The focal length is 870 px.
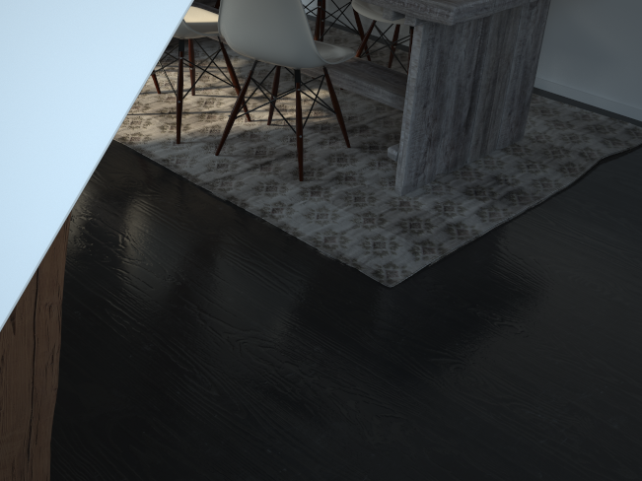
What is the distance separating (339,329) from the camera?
98.7 inches

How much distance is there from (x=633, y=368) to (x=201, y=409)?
1.19m

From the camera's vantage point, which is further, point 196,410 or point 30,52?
point 196,410

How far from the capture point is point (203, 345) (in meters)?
2.40

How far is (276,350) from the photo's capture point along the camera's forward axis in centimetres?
240

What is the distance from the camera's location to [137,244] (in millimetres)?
2830

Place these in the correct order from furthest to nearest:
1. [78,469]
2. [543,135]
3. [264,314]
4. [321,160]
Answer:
[543,135] > [321,160] > [264,314] > [78,469]

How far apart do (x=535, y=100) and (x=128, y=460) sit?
2.92 meters

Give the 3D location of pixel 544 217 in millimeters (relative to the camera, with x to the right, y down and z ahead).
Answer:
(807, -84, 3196)

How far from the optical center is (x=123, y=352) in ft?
7.69

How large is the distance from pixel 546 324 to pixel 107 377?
4.18 ft

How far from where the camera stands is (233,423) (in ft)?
7.01

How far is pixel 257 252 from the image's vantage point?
112 inches

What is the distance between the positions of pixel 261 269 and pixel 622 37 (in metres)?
2.25

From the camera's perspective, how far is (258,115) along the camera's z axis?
3834mm

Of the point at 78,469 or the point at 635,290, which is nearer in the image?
the point at 78,469

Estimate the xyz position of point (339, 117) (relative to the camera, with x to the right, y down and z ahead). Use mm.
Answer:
(74, -493, 3510)

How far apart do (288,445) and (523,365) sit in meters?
0.73

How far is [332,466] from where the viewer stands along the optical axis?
2038 millimetres

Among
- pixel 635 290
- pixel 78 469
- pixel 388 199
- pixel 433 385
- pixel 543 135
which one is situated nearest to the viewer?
pixel 78 469

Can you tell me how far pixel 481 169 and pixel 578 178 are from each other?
1.23ft

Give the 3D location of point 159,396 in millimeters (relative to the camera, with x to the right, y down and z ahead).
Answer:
(-409, 395, 2201)

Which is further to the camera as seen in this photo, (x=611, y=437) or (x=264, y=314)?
(x=264, y=314)
